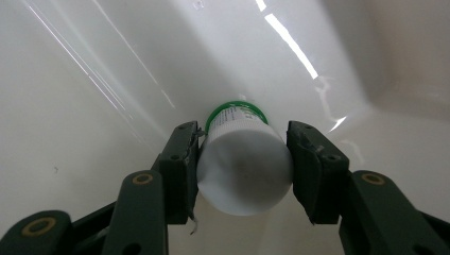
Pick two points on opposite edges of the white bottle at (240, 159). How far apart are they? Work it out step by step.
Physical size: about 3.5 cm
Edge pixels: (201, 151), (292, 170)
Size in pixels = sqrt((292 - 201)^2 + (170 - 151)^2) = 93 px
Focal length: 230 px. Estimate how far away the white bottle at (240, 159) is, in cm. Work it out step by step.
Distance from the camera = focal length * physical size / size in pixels = 230 * 3.5 / 93 = 8.7 cm
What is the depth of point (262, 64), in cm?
13.3
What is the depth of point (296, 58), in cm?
13.2
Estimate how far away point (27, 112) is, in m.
0.141
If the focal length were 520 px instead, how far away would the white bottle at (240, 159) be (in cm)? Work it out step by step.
Distance from the camera = focal length * physical size / size in pixels = 520 * 3.5 / 93 = 19.6 cm
